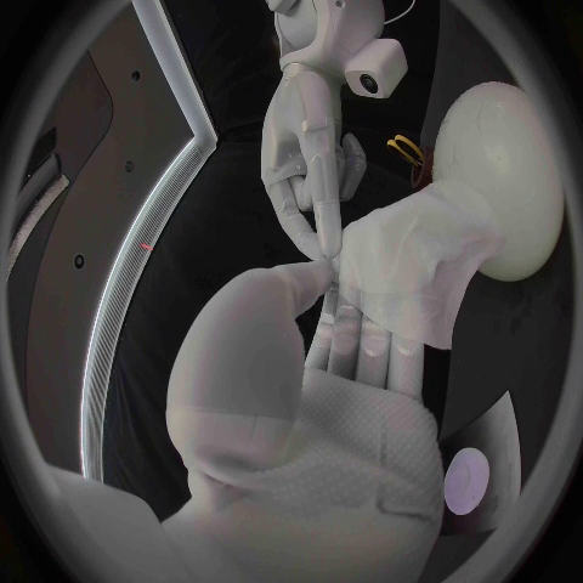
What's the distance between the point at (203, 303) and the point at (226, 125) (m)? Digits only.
1.206

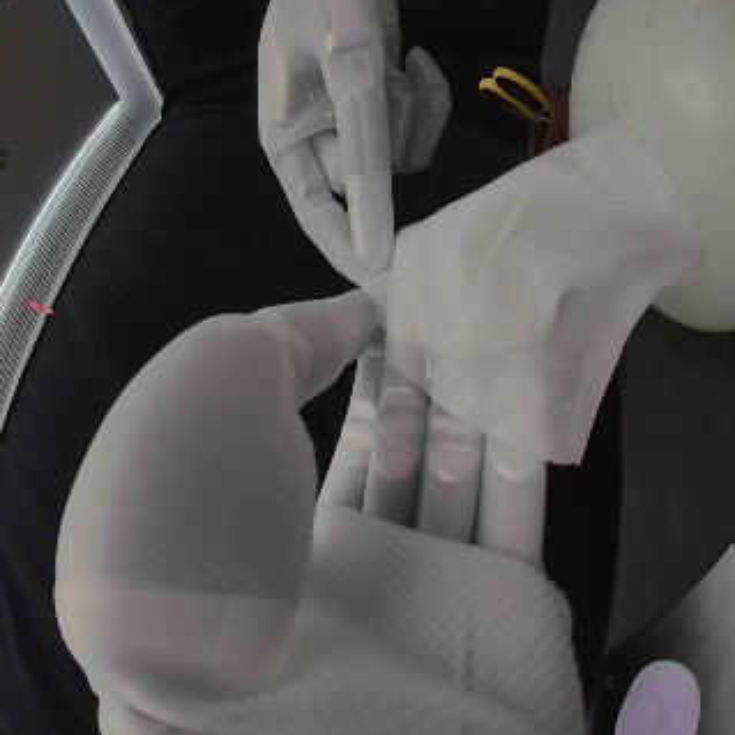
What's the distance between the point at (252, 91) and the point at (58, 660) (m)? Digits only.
1.766

